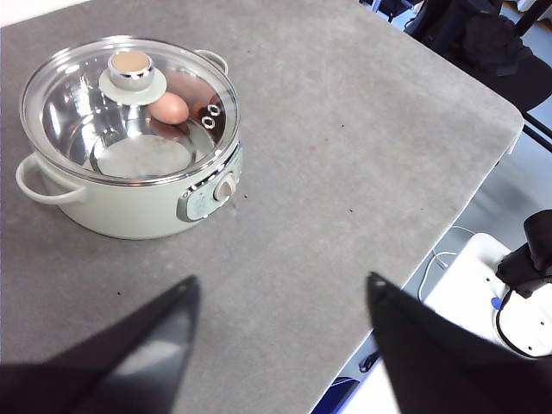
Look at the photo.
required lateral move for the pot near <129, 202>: left
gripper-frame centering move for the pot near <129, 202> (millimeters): left: 163, then down: 70
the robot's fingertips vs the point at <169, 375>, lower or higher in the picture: higher
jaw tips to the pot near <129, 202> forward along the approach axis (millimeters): 279
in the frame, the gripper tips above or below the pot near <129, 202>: below
